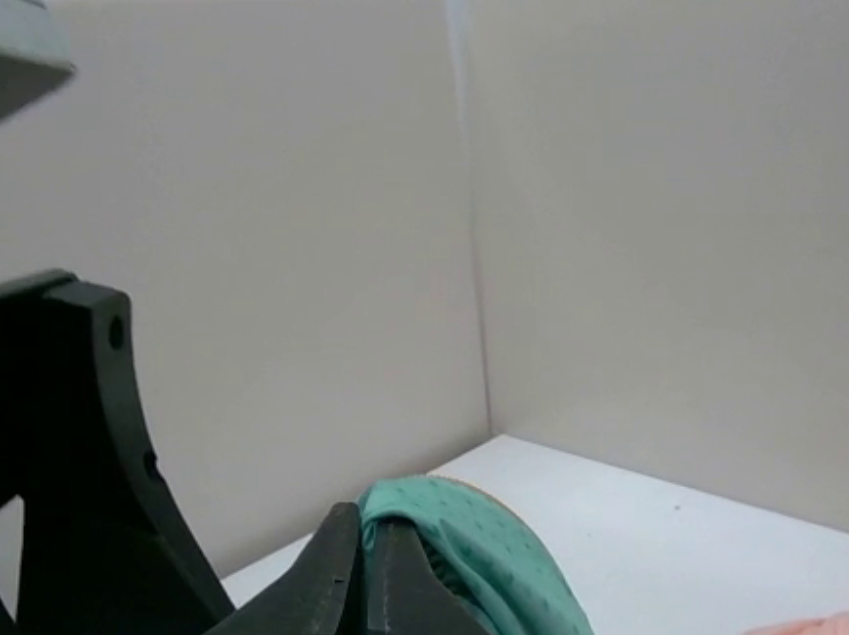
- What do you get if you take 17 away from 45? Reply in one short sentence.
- Taking 17 away from 45 leaves 28.
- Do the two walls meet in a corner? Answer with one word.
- Yes
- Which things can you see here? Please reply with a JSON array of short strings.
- ["teal cloth", "black gripper fingers", "black curved part with a hole", "white tabletop", "pale walls", "pink item at the lower right edge", "grey-white object at the top left edge"]
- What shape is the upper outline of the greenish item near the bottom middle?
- A rounded, curved arch
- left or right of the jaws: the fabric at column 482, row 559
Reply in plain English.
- The fabric at column 482, row 559? right.
